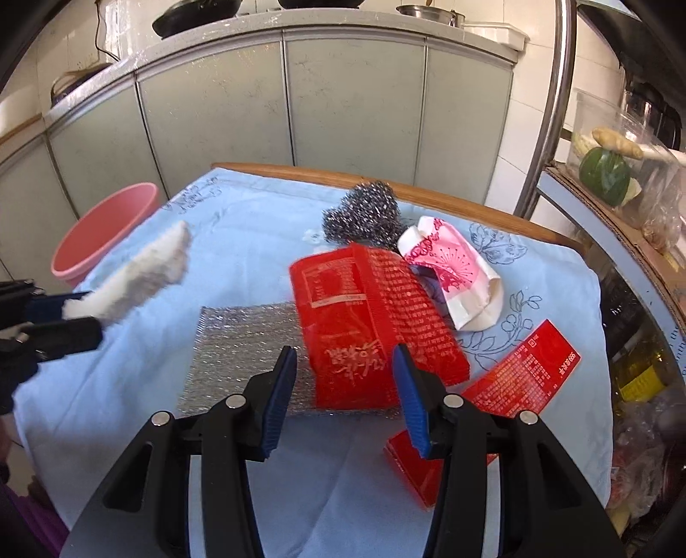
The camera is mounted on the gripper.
> Is point x=496, y=299 set back farther from the camera than point x=231, y=275?
No
> Which one is deeper in the image, point x=238, y=457 or point x=423, y=271?
Farther: point x=423, y=271
> which one is more distant point x=419, y=250 or point x=329, y=330
Point x=419, y=250, by depth.
> How far away from the viewer does point x=411, y=281 sit?
It's roughly 16.5 centimetres from the lens.
